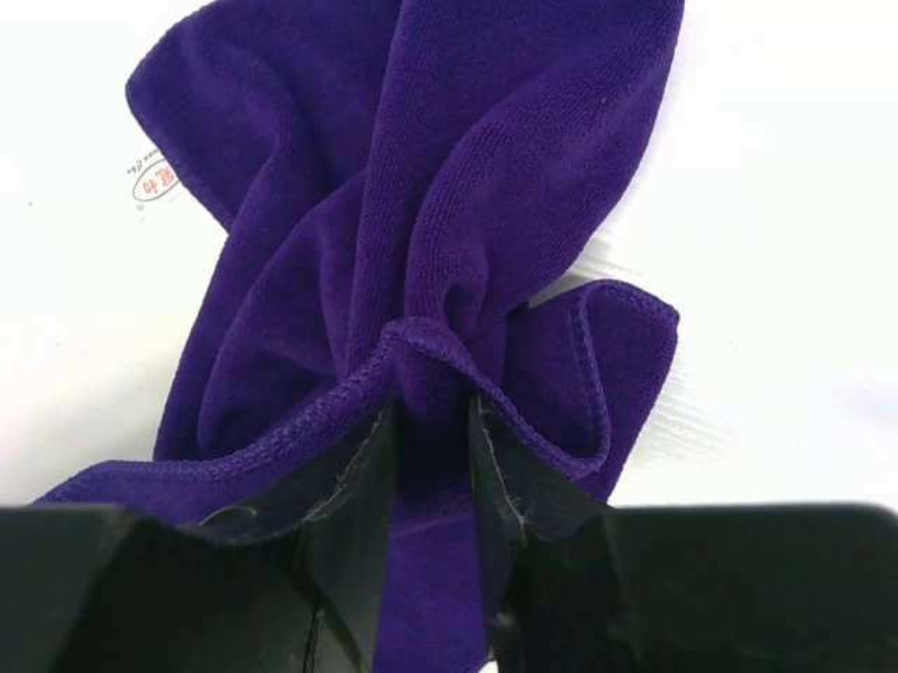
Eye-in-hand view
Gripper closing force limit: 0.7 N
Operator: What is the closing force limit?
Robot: 0.7 N
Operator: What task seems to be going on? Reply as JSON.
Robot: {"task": "grasping or handling a cloth"}
Operator: The spot located at (x=152, y=181) is on the left or the right of the end effector?
Robot: left
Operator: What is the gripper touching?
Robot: The gripper's jaws are closing around a fold of purple cloth.
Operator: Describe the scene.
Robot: A crumpled purple cloth with stitched edges lies on a white surface. Two dark gripper jaws reach in from the bottom of the view around a fold of the cloth. A small red oval logo with some writing is printed on the surface at the left.
